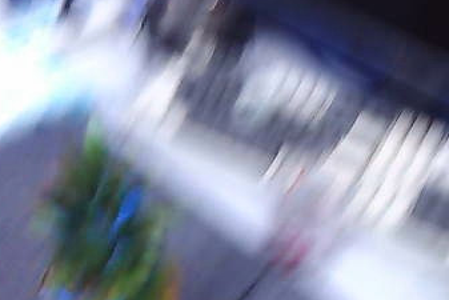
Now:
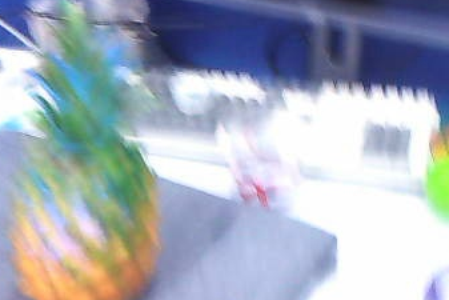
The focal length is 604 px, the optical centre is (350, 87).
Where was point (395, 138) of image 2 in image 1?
[447, 212]
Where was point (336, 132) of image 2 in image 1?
[390, 186]
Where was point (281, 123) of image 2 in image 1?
[337, 164]
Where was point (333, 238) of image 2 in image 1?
out of view
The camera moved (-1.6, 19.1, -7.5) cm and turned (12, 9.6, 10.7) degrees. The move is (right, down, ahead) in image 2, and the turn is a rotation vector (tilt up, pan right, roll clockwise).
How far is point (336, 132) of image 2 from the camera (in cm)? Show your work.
Match in image 1: (390, 186)
Lens distortion: small
With the camera's turn undone = (390, 186) rotated by (-12, -9.6, -10.7) degrees = (319, 322)
Shift in y = 322 - 132 = 190 px
Pixels from centre = 322 - 87 = 235 px
Depth = (focal length · move down - pixels from centre · move ahead) / shift = (604 · 19.1 - 235 · (-7.5)) / 190 = (11536.4 - (-1762.5)) / 190 = 13298.9 / 190 = 70.0 cm
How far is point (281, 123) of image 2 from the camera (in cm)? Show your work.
Match in image 1: (337, 164)
Lens distortion: small
With the camera's turn undone = (337, 164) rotated by (-12, -9.6, -10.7) degrees = (259, 311)
Shift in y = 311 - 123 = 188 px
Pixels from centre = 311 - 87 = 224 px
Depth = (focal length · move down - pixels from centre · move ahead) / shift = (604 · 19.1 - 224 · (-7.5)) / 188 = (11536.4 - (-1680)) / 188 = 13216.4 / 188 = 70.3 cm
